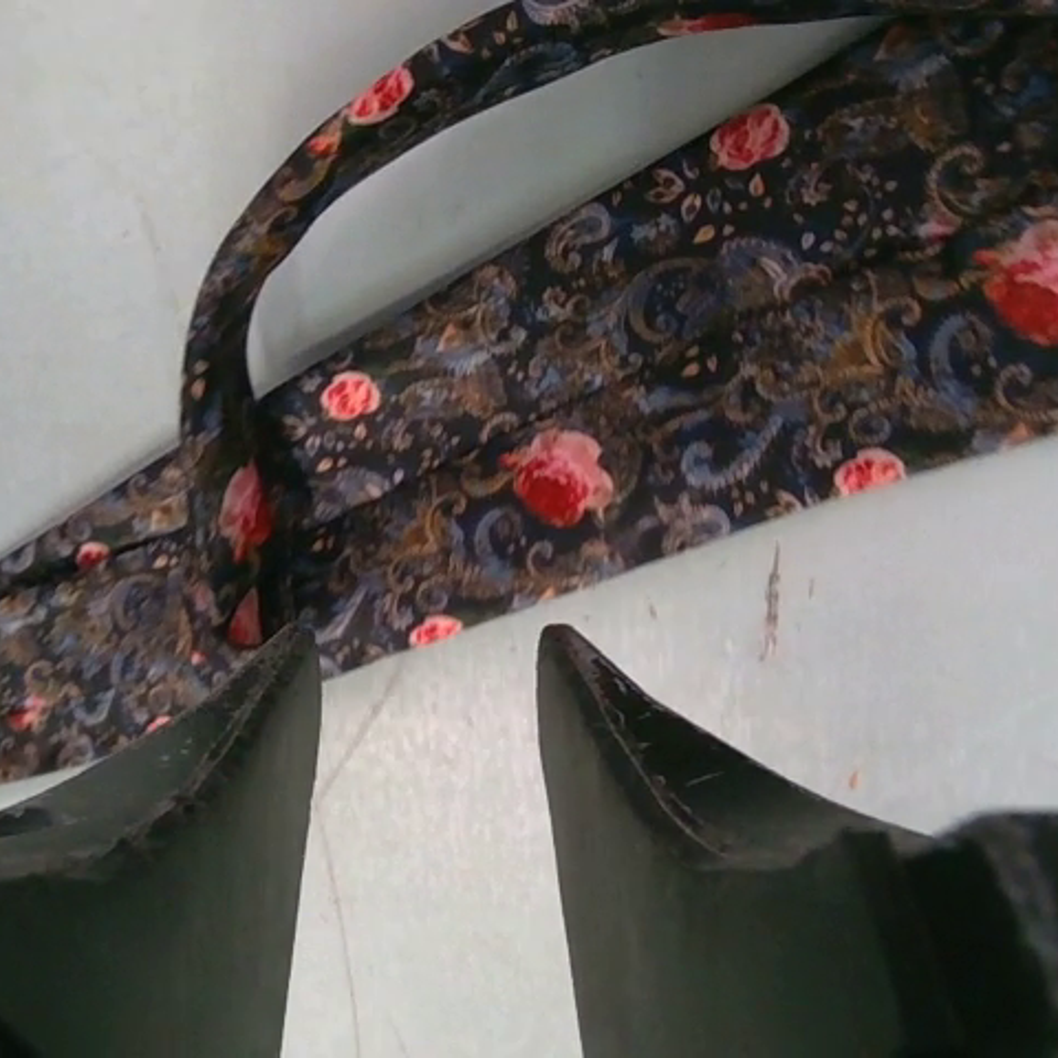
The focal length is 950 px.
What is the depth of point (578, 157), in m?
0.171
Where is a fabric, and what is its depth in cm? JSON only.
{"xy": [1001, 241], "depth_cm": 14.5}
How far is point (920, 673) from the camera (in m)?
0.177
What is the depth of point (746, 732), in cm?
19.3
